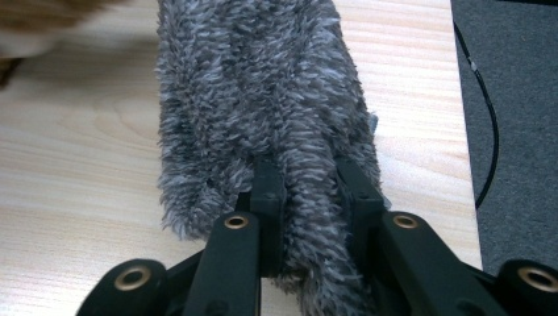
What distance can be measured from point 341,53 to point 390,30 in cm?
13.0

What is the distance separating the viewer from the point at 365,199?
7.5 centimetres

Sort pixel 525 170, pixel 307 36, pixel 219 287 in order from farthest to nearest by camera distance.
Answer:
1. pixel 525 170
2. pixel 307 36
3. pixel 219 287

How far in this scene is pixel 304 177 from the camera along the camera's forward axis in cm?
8.6

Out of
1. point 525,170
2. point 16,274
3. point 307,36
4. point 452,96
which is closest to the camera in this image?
point 307,36

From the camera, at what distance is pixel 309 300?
8.0 centimetres

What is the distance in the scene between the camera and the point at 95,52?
0.638ft

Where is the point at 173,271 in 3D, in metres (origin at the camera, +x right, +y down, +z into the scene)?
(-0.025, 0.027, 0.068)

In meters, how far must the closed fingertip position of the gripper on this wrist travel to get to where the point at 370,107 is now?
0.088

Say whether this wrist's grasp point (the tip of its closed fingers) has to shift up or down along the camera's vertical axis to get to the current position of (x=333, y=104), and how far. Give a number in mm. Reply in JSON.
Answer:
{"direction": "up", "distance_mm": 24}

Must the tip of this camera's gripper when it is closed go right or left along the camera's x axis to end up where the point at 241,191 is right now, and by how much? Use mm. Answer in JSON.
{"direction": "left", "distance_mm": 22}

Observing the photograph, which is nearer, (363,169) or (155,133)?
(363,169)

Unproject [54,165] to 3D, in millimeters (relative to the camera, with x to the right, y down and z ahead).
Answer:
(-130, 4, 164)

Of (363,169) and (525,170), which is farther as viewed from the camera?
(525,170)

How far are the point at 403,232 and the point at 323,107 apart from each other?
4.5cm

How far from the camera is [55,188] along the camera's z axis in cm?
15.9

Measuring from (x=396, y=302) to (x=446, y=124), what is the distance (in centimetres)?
13.9

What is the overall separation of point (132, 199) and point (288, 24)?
12.2cm

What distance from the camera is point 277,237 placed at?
0.077 metres

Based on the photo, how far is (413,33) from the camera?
197 mm

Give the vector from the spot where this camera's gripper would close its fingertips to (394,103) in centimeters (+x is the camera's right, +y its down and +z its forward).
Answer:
(6.3, -4.0, 6.4)

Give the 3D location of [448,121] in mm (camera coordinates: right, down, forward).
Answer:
(102, -22, 172)

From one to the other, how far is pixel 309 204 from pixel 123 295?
49 millimetres

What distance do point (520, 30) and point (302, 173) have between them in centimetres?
133.2

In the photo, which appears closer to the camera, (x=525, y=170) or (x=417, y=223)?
(x=417, y=223)

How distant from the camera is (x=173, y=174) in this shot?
10.7 centimetres

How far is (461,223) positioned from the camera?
150mm
